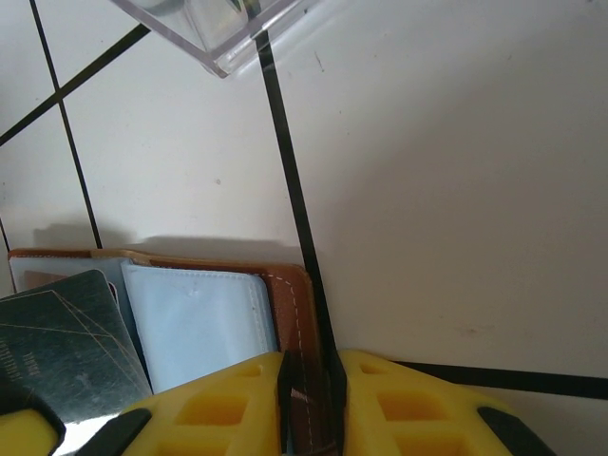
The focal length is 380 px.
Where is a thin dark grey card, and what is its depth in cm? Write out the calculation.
Location: (62, 332)
Opposite edges: (44, 286), (88, 419)
Size in the image = sqrt((88 - 44)^2 + (419 - 286)^2) = 140 px
True size: about 5.1 cm
Depth = focal length * true size / size in the image = 380 * 5.1 / 140 = 13.8 cm
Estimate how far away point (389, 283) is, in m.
0.081
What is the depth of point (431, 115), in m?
0.069
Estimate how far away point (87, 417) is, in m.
0.135
